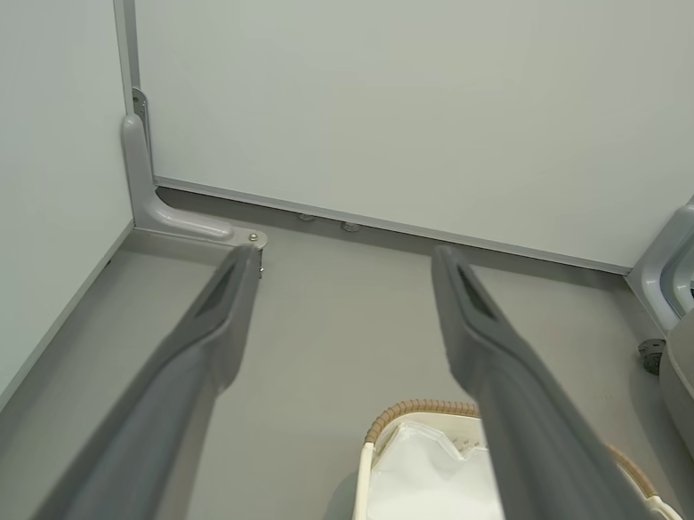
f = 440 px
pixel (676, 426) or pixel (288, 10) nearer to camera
Pixel (288, 10).

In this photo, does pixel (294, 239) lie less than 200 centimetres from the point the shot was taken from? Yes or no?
Yes.

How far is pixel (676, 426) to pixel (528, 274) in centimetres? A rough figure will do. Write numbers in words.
Thirty-five centimetres.

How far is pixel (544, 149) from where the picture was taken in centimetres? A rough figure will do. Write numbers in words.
Seventy-one centimetres.

